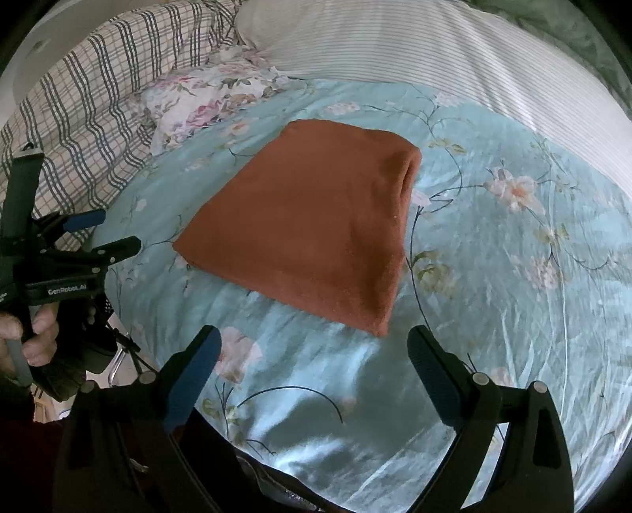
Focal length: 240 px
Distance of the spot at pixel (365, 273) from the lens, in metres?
0.19 metres.
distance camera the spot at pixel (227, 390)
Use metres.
0.18 metres.
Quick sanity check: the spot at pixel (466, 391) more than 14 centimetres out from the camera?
No.
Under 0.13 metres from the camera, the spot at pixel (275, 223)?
No.
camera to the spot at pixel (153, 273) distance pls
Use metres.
0.27 metres.
